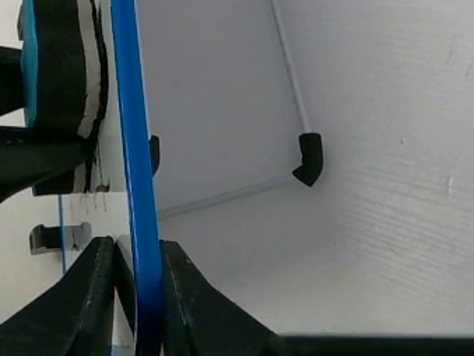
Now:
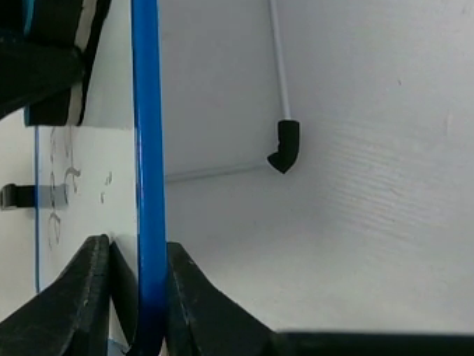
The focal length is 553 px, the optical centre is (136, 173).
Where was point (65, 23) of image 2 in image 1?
moved
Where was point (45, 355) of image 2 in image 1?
on the gripper
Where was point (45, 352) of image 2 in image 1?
on the gripper
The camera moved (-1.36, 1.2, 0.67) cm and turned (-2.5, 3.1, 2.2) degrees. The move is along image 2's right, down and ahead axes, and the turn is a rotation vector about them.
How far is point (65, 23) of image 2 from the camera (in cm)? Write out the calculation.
In image 1: it moved, so can't triangulate
Depth ≈ 15.1 cm
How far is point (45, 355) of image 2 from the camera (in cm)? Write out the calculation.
In image 1: it moves with the camera, so can't triangulate
Depth ≈ 7.2 cm
